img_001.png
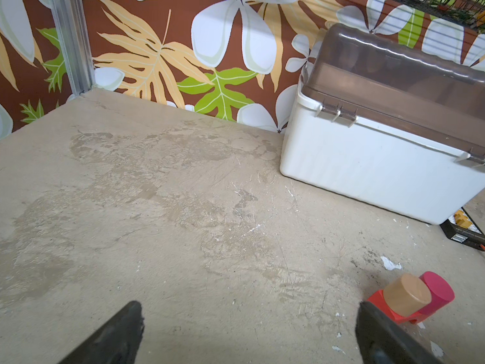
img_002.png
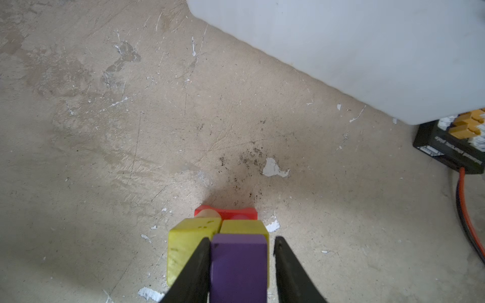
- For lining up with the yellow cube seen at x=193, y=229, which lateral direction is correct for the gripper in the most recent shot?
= left
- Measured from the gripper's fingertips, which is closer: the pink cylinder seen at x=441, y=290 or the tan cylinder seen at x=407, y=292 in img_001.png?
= tan cylinder
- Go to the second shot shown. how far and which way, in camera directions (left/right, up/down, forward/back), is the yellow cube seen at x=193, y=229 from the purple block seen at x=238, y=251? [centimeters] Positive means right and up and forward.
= -2.8, 0.2, 1.9
